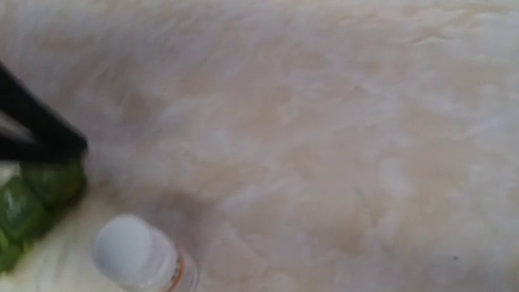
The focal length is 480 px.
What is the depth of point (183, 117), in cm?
30.6
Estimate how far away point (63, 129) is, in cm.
20.0
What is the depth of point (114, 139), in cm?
30.7
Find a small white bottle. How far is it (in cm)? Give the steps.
Location: (135, 255)
Edges: (128, 290), (164, 233)
Size in the image = √((164 - 128)² + (290 - 233)²) = 67 px
Physical size ≈ 3.1 cm
Depth = focal length · physical size / size in the image = 480 · 3.1 / 67 = 22.2 cm
